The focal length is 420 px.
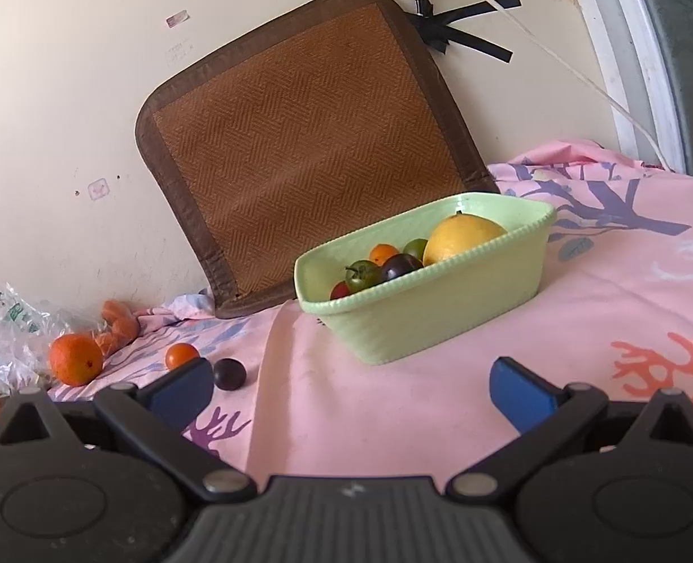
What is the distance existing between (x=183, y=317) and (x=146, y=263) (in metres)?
0.103

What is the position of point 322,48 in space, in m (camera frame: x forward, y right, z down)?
(0.460, -0.030, -0.285)

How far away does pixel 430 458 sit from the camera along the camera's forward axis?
169 mm

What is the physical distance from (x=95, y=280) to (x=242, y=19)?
43.3 centimetres

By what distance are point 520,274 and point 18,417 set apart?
252 mm

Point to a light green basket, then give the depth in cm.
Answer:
[432, 305], 23.6 cm

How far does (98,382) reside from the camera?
402mm

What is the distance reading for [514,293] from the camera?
9.83 inches

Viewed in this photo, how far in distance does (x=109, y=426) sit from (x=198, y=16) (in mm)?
556

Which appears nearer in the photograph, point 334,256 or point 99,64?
point 334,256

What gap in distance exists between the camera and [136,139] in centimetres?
49.3

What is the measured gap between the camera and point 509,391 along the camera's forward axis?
0.373 ft

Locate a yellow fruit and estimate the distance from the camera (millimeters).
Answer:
[458,238], 253 millimeters

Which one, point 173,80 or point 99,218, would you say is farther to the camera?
point 99,218

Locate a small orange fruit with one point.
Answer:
[181, 356]

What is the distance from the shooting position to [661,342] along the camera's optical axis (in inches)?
6.47

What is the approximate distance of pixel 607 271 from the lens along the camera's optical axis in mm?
245

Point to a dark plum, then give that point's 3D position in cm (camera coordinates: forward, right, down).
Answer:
[229, 375], at (28.6, -8.3, 6.7)

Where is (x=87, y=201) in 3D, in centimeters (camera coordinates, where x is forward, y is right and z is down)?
(52.4, -37.8, -11.2)

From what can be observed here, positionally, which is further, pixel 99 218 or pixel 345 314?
pixel 99 218

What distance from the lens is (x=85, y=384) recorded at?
0.409 m
